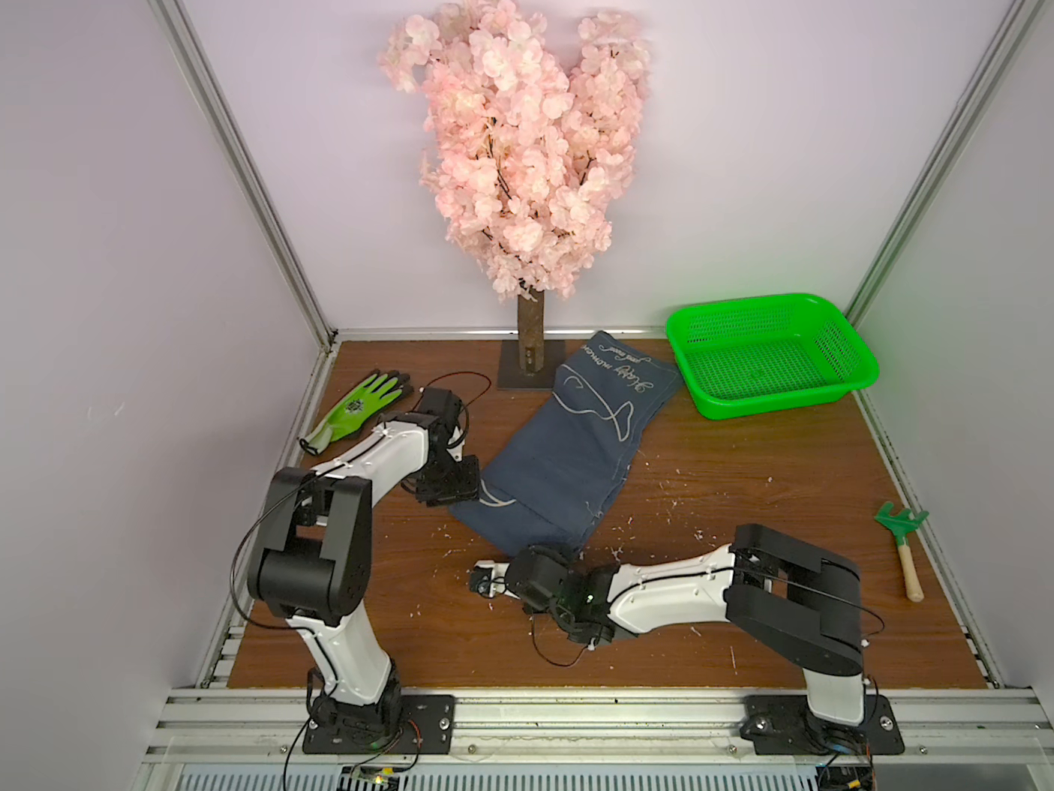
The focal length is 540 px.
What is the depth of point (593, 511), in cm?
93.3
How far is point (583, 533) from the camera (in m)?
0.917
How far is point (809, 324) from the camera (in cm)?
117.2
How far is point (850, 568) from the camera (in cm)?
50.6
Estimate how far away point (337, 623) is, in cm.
51.4
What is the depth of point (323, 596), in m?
0.487
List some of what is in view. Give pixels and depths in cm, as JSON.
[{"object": "green plastic basket", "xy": [764, 355], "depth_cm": 119.0}, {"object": "green black work glove", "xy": [371, 394], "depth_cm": 111.5}, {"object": "green toy rake", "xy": [894, 519], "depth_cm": 94.0}, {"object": "aluminium front rail", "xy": [689, 729], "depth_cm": 76.0}]
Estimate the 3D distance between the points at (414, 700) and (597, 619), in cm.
33.8
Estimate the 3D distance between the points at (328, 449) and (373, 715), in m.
0.527
